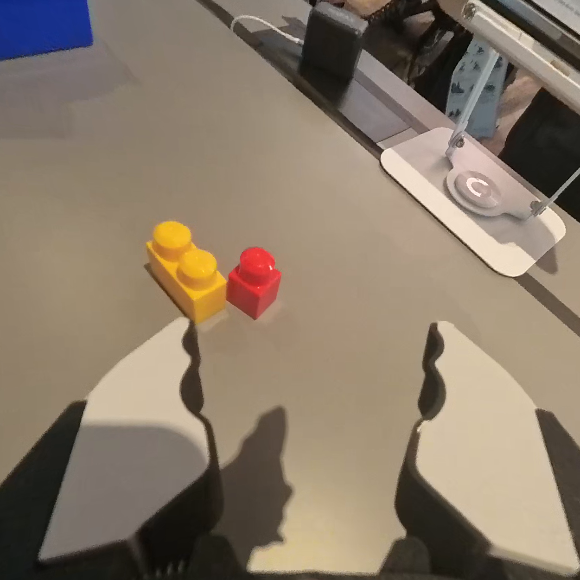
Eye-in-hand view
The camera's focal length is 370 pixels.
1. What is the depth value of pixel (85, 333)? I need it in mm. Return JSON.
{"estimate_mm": 296}
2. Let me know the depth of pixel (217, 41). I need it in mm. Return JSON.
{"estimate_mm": 570}
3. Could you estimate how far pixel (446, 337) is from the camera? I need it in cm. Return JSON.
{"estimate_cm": 11.0}
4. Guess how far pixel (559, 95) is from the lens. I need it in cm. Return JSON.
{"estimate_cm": 34.9}
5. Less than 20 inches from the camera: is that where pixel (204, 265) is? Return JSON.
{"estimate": true}
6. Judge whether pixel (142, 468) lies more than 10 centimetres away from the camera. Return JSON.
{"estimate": false}
